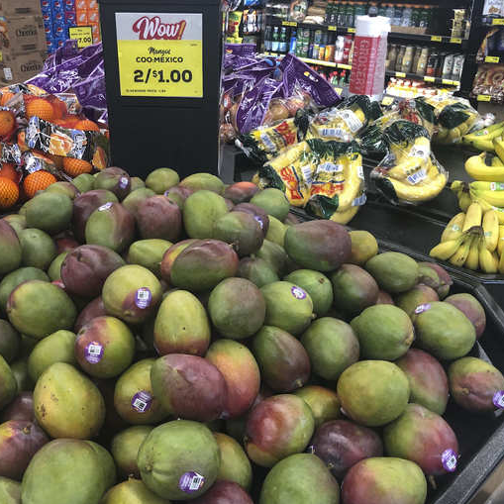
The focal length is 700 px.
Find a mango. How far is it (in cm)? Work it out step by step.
Position in the image: (179, 459)
Edges: (141, 476), (216, 444)
Apparent size = √((216 - 141)² + (476 - 444)²) = 82 px
Physical size ≈ 10.7 cm
Depth = focal length · physical size / apparent size = 700 · 10.7 / 82 = 91.3 cm
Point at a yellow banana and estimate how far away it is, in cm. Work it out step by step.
Position in the image: (490, 229)
Edges: (490, 209), (491, 250)
Apparent size = √((491 - 490)² + (250 - 209)²) = 41 px
Physical size ≈ 9.3 cm
Depth = focal length · physical size / apparent size = 700 · 9.3 / 41 = 158.8 cm
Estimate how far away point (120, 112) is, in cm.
162.7
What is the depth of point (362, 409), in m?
1.03
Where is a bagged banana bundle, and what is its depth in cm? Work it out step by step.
Position in the image: (409, 165)
Edges: (402, 120), (414, 203)
Apparent size = √((414 - 402)² + (203 - 120)²) = 84 px
Physical size ≈ 22.1 cm
Depth = focal length · physical size / apparent size = 700 · 22.1 / 84 = 184.2 cm
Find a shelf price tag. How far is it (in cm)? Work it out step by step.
Position in the image: (160, 54)
Edges: (116, 23), (202, 84)
Apparent size = √((202 - 116)² + (84 - 23)²) = 105 px
Physical size ≈ 23.4 cm
Depth = focal length · physical size / apparent size = 700 · 23.4 / 105 = 156.0 cm
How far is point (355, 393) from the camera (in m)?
1.03
